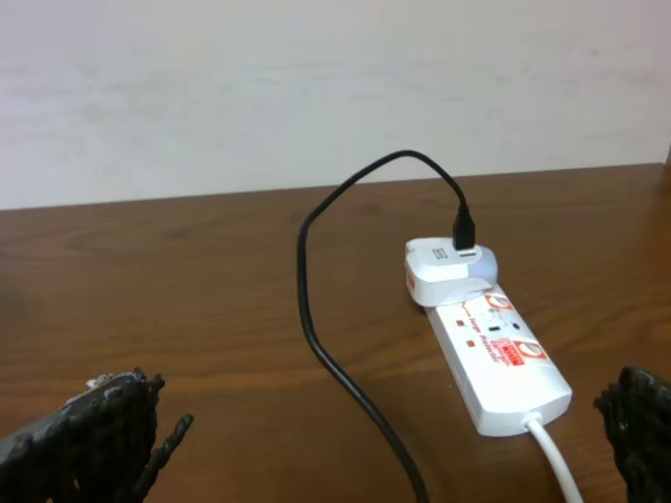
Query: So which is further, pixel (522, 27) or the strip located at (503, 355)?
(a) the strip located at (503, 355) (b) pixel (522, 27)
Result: (b) pixel (522, 27)
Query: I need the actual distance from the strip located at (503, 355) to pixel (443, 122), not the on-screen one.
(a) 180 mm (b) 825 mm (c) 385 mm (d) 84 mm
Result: (c) 385 mm
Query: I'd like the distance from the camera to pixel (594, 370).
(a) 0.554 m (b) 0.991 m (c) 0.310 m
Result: (c) 0.310 m
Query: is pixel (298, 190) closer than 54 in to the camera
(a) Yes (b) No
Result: (a) Yes
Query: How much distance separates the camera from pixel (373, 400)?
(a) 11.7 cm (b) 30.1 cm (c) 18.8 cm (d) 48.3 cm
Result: (b) 30.1 cm
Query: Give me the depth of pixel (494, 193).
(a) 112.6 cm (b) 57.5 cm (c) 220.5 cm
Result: (b) 57.5 cm
